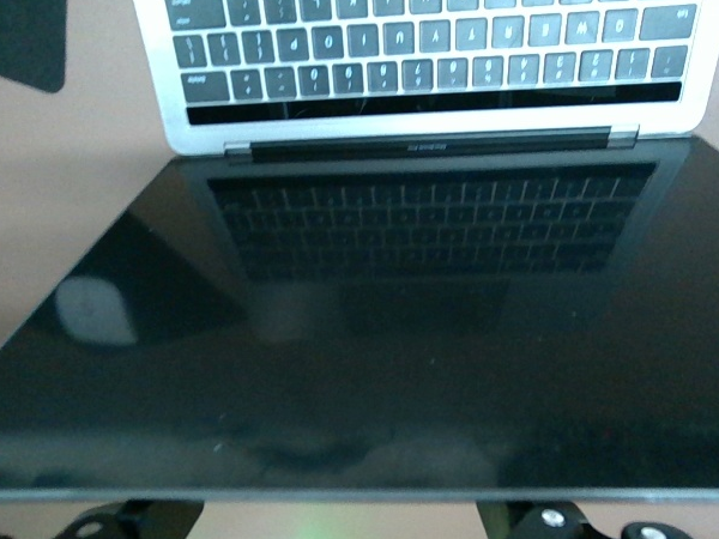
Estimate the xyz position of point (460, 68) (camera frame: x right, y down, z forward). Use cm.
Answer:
(5.4, -10.8, 24.9)

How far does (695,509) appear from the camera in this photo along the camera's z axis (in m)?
0.371

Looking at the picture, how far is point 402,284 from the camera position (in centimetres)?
17.1

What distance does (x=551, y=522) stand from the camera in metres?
0.100

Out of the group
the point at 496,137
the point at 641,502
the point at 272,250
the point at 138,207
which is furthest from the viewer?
the point at 496,137

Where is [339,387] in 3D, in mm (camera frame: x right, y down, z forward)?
(-6, 34, 134)

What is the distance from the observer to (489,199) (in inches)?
8.49

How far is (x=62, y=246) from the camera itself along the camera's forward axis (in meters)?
0.317

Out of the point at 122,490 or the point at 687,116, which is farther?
the point at 687,116

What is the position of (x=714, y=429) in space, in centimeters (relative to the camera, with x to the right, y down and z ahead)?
(9.0, 4.1, 11.4)

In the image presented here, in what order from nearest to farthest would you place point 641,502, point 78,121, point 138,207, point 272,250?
point 641,502 → point 272,250 → point 138,207 → point 78,121

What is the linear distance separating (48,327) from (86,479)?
0.070 metres

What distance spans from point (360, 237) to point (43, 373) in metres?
0.121

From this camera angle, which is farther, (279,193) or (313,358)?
(279,193)

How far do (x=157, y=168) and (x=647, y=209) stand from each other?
270 millimetres

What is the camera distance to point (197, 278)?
183mm

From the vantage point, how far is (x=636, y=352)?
0.136m

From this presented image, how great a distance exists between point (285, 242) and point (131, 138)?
0.152 meters

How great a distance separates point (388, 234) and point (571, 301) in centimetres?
7.8

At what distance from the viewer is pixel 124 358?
0.150 meters

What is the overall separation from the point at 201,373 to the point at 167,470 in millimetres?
31

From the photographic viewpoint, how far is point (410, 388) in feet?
0.433

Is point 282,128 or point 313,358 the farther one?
point 282,128
